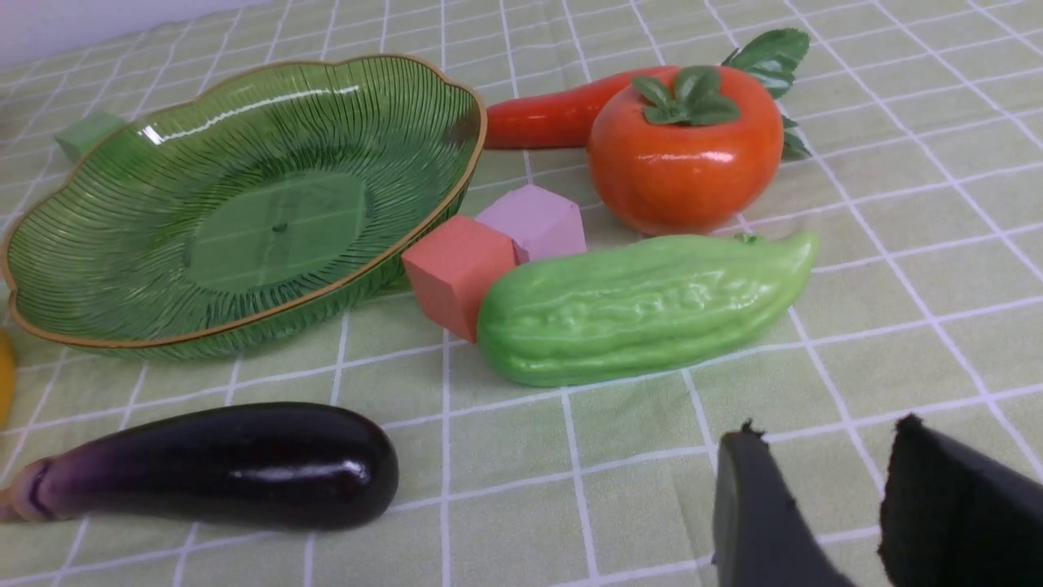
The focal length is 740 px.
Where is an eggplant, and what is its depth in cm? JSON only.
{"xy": [283, 465], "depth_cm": 24.5}
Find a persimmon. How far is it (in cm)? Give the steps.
Location: (686, 131)
Endpoints: (588, 154), (783, 146)
Size in the image = √((783 - 588)² + (154 - 146)²) = 195 px
Real size ≈ 8.2 cm
Distance from the camera = focal length × real size / size in the image = 740 × 8.2 / 195 = 31.1 cm
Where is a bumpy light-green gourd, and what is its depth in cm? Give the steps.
Location: (639, 308)
Endpoints: (478, 335), (808, 278)
Size in the image = √((808 - 478)² + (335 - 278)²) = 335 px
Real size ≈ 12.1 cm
Distance from the camera = focal length × real size / size in the image = 740 × 12.1 / 335 = 26.7 cm
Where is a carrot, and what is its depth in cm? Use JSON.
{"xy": [544, 121], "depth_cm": 40.4}
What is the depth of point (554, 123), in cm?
40.2
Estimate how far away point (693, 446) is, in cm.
25.7
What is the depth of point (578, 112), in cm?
39.4
